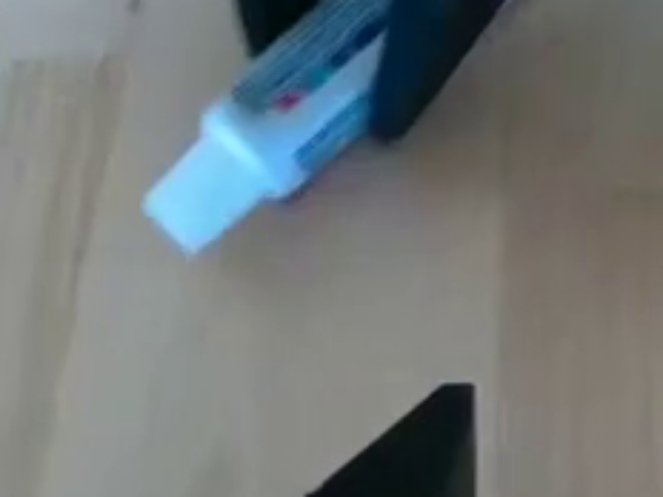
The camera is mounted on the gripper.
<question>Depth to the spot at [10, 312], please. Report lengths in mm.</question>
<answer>Close to 218 mm.</answer>
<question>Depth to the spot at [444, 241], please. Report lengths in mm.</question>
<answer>Close to 190 mm.</answer>
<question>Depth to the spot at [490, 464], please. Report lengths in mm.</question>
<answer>Close to 169 mm.</answer>
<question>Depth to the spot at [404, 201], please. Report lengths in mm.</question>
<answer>Close to 197 mm.</answer>
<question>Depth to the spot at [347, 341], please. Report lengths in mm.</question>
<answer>Close to 188 mm.</answer>
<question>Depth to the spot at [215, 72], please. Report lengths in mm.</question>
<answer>Close to 228 mm.</answer>
